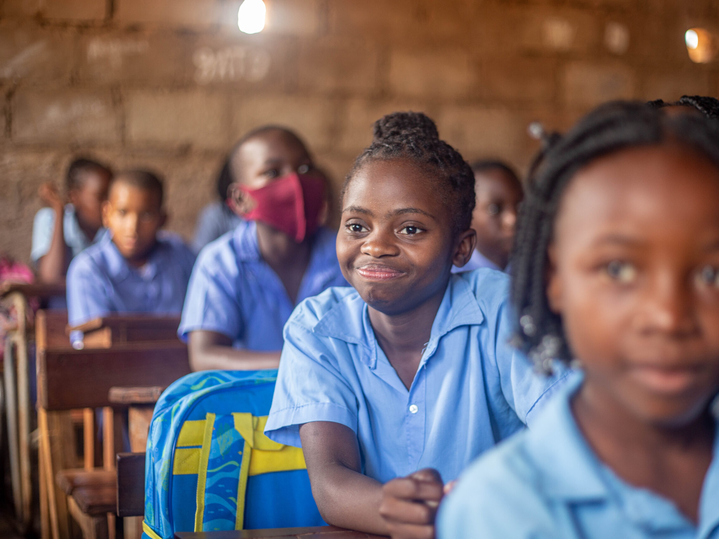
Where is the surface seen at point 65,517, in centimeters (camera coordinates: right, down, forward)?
(-99, 84, 250)

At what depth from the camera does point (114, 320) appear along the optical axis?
258 centimetres

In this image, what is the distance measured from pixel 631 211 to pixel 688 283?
0.09 m

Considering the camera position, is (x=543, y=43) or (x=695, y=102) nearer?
(x=695, y=102)

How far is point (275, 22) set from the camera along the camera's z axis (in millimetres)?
4592

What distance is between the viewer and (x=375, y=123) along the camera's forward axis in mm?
1671

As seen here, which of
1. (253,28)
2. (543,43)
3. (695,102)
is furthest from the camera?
(543,43)

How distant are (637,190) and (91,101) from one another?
4248 millimetres

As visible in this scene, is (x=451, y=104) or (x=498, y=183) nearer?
(x=498, y=183)

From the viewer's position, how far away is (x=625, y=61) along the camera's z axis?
5.10 m

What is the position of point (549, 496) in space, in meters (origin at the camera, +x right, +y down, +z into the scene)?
(0.19, 0.23, 0.74)

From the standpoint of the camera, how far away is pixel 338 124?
4755 millimetres

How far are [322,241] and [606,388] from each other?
1.99 metres

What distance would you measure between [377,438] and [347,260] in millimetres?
354

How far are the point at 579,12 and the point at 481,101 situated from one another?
3.07 feet

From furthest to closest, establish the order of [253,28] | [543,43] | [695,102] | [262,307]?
[543,43]
[253,28]
[262,307]
[695,102]

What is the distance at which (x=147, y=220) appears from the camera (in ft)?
11.7

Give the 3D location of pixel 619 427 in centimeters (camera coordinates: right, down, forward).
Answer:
(28, 17, 78)

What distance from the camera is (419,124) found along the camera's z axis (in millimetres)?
1643

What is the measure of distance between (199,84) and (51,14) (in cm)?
91

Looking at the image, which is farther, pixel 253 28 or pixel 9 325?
pixel 253 28

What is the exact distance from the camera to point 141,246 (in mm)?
3526

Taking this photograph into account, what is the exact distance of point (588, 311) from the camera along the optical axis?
73cm
